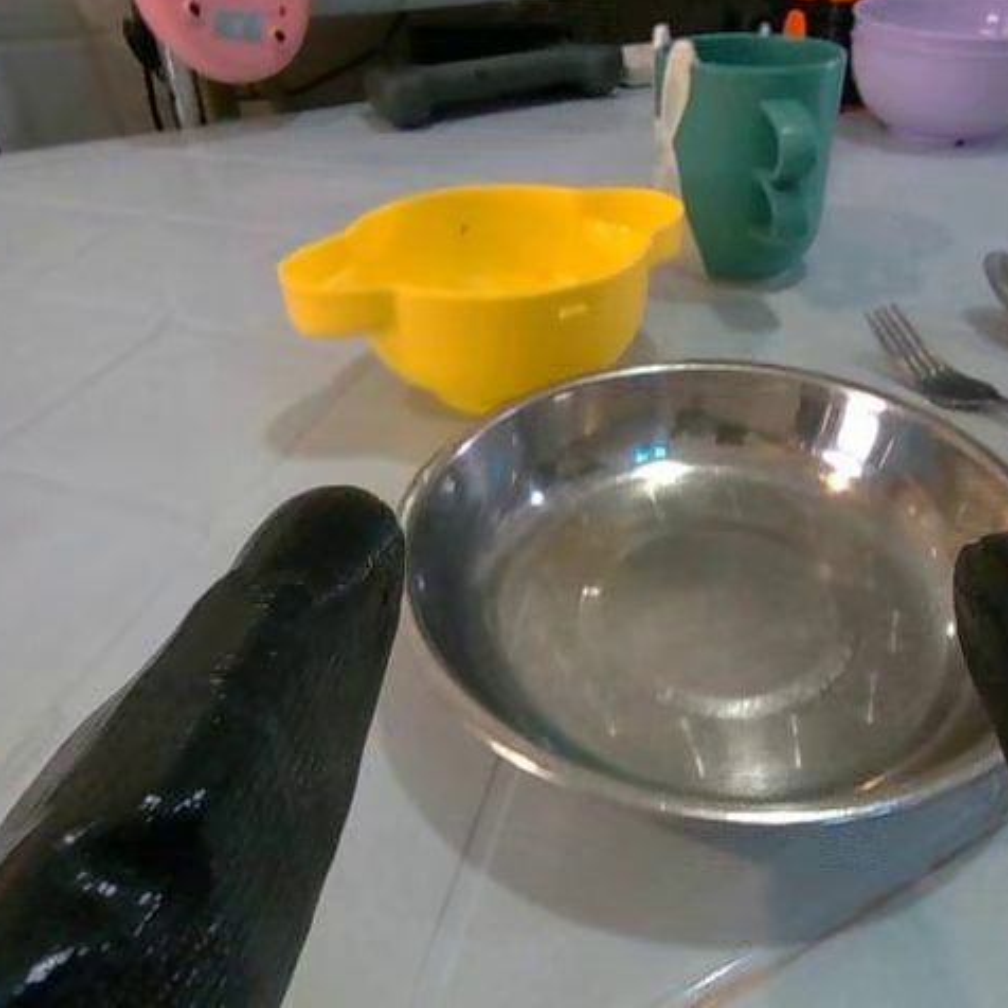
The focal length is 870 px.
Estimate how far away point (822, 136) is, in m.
0.35
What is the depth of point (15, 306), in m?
0.40
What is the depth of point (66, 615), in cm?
23.1
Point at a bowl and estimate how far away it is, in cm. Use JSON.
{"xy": [481, 310], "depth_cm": 25.4}
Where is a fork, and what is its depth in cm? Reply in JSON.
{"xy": [939, 382], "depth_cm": 31.8}
